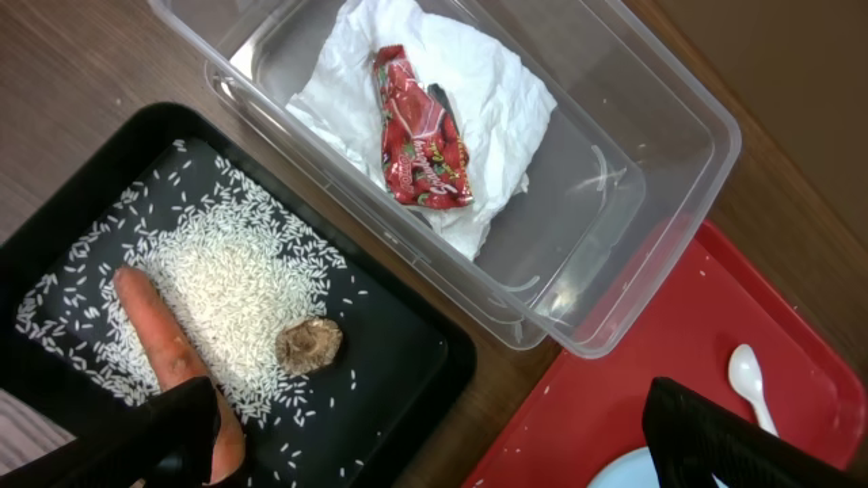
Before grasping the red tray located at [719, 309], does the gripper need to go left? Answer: no
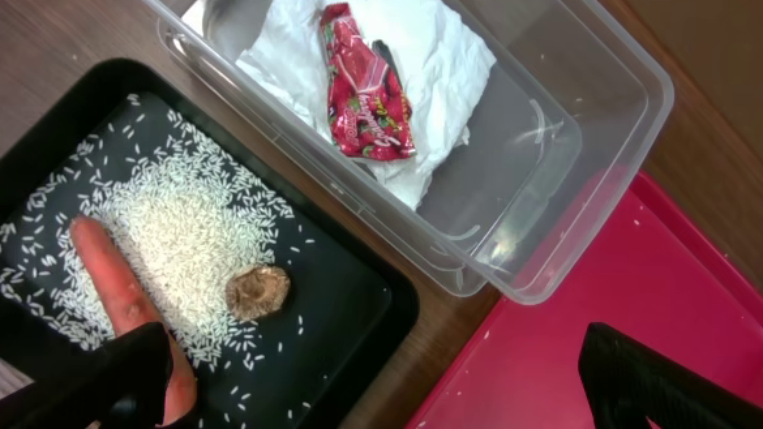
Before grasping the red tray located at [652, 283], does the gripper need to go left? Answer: no
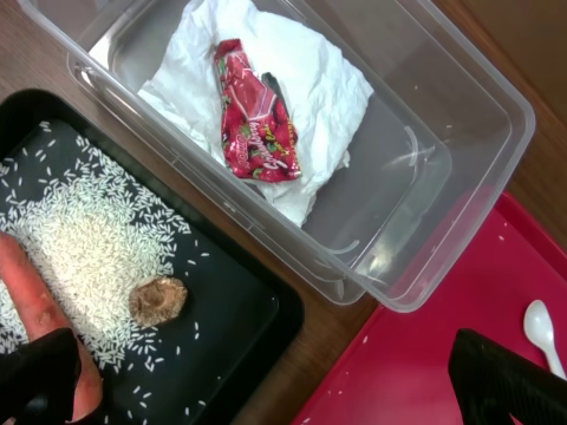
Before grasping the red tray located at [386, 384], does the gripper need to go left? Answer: no
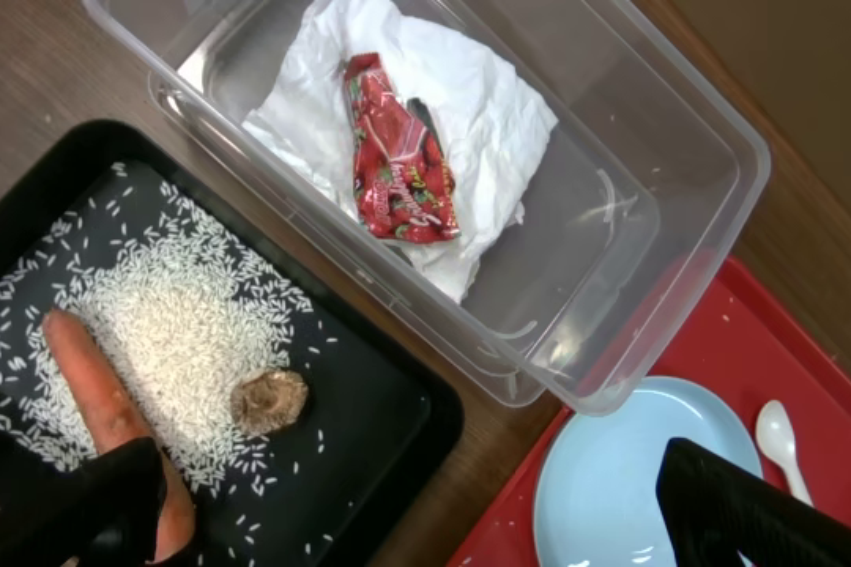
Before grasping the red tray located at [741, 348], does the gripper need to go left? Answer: no
